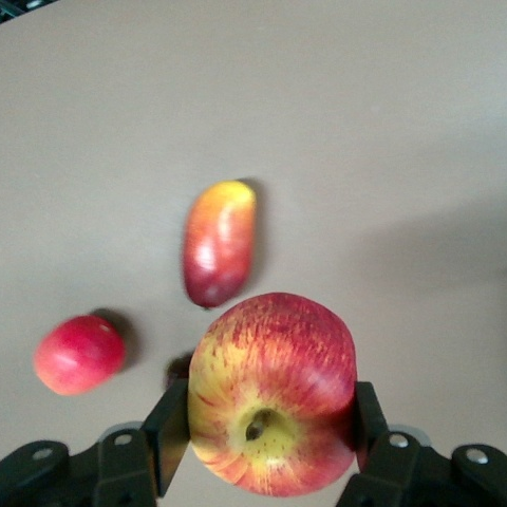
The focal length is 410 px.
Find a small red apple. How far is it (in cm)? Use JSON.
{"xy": [80, 353], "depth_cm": 38.5}
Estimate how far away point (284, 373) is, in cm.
13.7
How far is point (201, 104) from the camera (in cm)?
39.0
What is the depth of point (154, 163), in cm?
40.4
